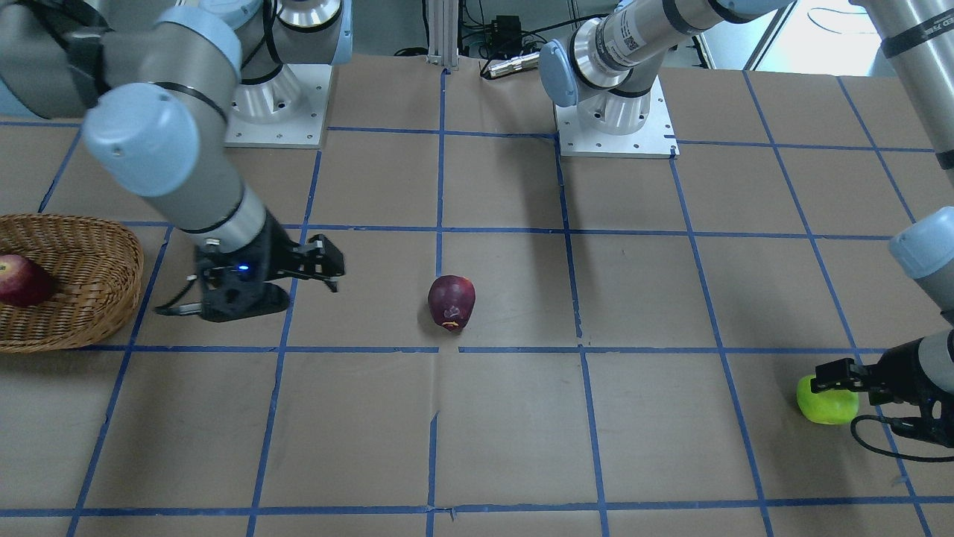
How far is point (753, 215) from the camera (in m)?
1.023
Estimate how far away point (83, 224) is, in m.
0.873
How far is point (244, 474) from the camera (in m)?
0.743
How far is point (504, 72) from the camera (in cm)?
116.9
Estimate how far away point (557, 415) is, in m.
0.807
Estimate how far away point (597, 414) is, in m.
0.810
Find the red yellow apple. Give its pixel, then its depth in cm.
(23, 283), 79.9 cm
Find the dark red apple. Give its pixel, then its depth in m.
(450, 297), 0.828 m
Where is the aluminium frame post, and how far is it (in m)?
(442, 15), 1.089 m
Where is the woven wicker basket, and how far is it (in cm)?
(98, 265), 88.5 cm
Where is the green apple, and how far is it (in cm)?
(830, 406), 76.9 cm
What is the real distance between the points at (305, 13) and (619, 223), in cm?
66.8
